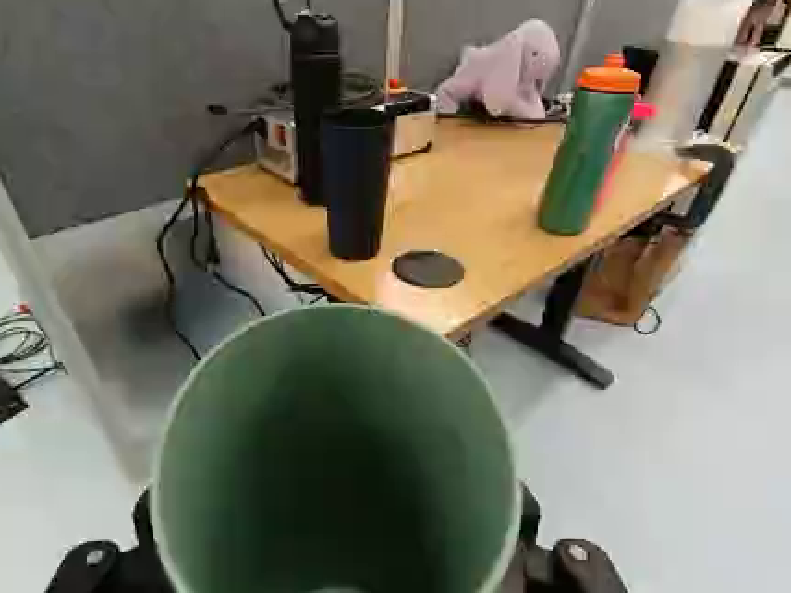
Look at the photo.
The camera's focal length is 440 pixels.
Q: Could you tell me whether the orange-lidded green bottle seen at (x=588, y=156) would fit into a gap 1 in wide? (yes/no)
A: no
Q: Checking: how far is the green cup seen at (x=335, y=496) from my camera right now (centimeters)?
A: 18.5
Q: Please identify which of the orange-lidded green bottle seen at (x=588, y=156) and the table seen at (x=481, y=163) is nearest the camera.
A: orange-lidded green bottle
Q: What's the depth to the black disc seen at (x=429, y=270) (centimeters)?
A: 55.5
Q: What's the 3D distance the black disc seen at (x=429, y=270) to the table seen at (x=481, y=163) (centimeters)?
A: 43.8
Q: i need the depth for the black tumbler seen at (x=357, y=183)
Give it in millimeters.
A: 506
